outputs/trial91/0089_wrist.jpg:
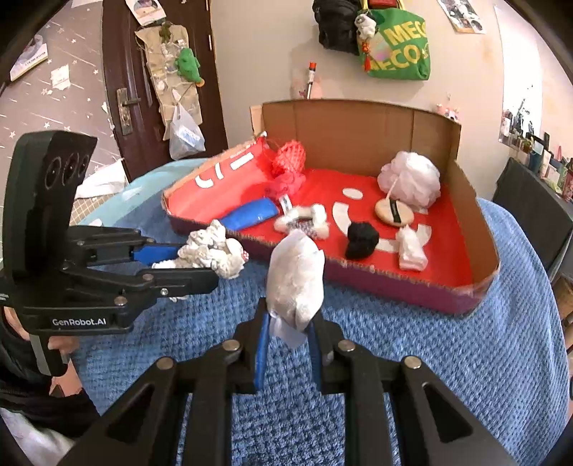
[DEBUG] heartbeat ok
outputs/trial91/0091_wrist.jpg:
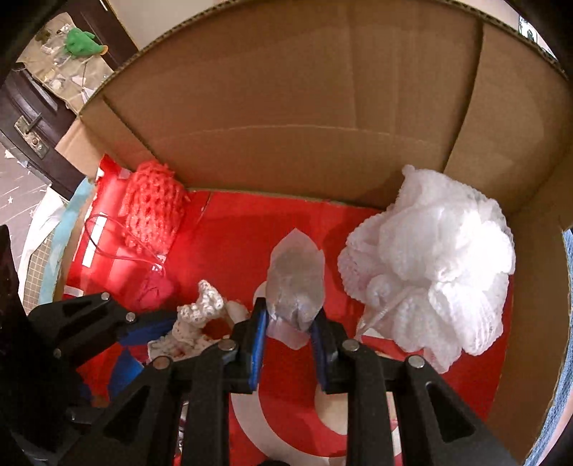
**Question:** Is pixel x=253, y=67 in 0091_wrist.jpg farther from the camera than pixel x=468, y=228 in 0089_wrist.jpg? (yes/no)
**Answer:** no

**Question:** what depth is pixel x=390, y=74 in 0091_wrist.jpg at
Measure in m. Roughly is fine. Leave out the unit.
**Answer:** 0.05

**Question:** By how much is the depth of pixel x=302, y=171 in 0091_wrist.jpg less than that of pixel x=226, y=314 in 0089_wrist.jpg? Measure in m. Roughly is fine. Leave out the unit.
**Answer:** 0.05

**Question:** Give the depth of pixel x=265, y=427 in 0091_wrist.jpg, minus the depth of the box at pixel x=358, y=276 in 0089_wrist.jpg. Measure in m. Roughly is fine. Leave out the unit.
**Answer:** -0.05

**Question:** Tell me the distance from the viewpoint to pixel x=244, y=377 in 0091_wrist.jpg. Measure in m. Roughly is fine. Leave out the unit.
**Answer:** 0.06

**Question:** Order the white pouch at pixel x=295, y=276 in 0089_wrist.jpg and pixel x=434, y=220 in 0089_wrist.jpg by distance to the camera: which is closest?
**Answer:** white pouch at pixel x=295, y=276 in 0089_wrist.jpg

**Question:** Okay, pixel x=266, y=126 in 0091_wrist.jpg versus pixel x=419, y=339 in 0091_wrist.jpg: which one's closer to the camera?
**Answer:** pixel x=419, y=339 in 0091_wrist.jpg

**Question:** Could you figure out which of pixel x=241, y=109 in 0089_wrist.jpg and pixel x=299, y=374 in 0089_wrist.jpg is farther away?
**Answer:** pixel x=241, y=109 in 0089_wrist.jpg

